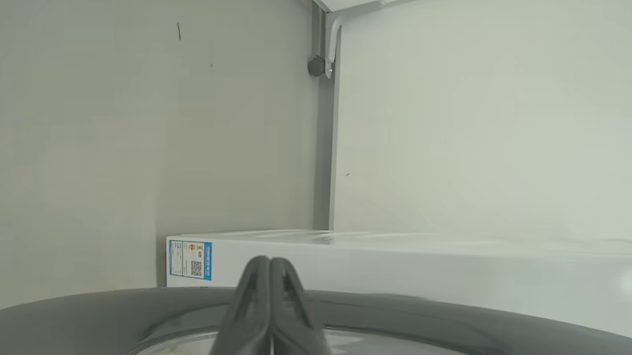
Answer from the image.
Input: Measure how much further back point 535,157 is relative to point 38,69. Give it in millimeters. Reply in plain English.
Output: It's 422 mm deeper.
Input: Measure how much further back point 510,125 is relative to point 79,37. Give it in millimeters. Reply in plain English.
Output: It's 412 mm deeper.
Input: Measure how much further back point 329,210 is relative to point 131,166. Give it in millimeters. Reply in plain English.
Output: It's 496 mm deeper.
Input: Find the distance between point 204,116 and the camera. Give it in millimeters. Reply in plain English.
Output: Point 204,116 sits about 707 mm away.
